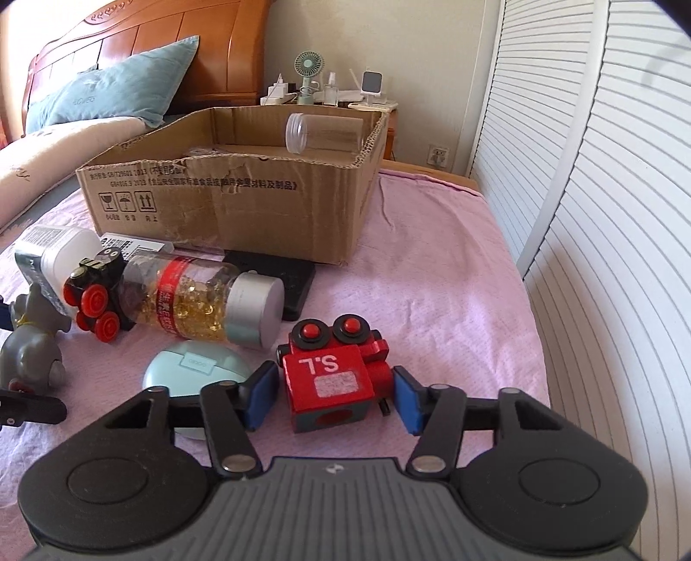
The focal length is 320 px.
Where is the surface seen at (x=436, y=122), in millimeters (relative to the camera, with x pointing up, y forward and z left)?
(695, 1115, -415)

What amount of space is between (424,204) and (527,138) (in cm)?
58.5

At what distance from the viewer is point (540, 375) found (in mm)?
166

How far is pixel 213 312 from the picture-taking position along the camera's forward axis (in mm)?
153

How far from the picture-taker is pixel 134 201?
215 millimetres

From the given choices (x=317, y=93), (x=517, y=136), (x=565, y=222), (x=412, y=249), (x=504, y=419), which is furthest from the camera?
(x=317, y=93)

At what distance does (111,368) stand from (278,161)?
0.159 m

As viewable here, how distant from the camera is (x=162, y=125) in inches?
33.76

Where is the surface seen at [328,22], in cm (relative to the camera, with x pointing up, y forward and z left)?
(104.6, 90.1, 2.0)

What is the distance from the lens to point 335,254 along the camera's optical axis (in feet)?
0.709

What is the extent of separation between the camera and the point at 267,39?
96.3 cm

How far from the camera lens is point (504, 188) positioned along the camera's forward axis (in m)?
0.793

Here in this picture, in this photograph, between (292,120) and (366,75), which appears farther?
(366,75)

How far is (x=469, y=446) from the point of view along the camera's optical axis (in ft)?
0.434

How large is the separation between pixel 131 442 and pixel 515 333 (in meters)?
0.215

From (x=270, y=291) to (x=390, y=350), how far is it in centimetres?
7.6

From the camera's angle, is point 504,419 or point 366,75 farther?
point 366,75
